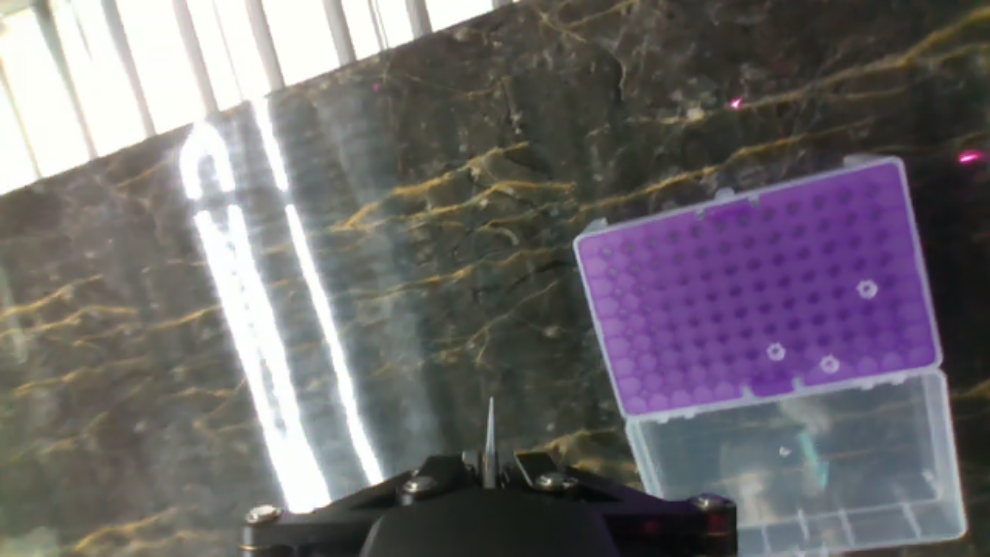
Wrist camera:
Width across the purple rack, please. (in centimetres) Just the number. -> 8.1
